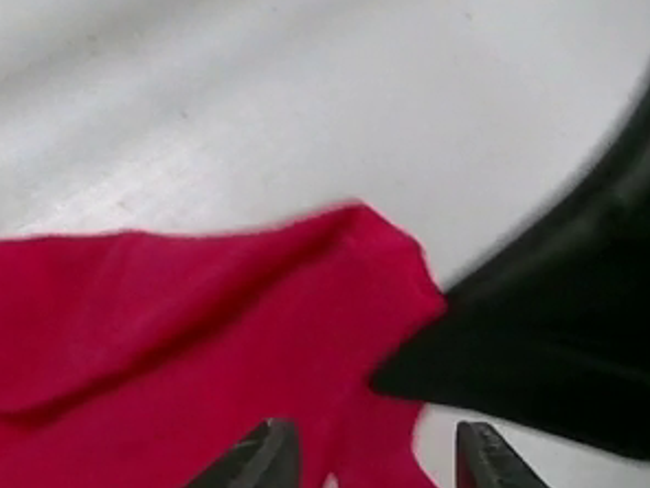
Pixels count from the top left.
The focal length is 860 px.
Depth reading at the spot at x=247, y=176, in cm? Round it.
Answer:
Approx. 46cm
Estimate, in the real 3D scene, the distance from the spot at x=422, y=293 to the spot at x=229, y=31. In cm, please. Round it.
Answer:
Approx. 31cm
I need to know if the spot at x=58, y=220 is closer than 100cm to the camera. Answer yes or no.
Answer:
Yes
Need the closer of the spot at x=229, y=31 and the spot at x=102, y=407 to the camera.
Answer:
The spot at x=102, y=407
Estimate the distance between the camera and the spot at x=82, y=218. In cm, please. Round it.
Answer:
Approx. 43cm
How far are the spot at x=82, y=218 and the spot at x=247, y=176 from each other, in cm? Round it.
Answer:
Approx. 9cm
What depth would a depth sensor at the camera report for the spot at x=464, y=150, in cm? Round it.
Answer:
Approx. 51cm
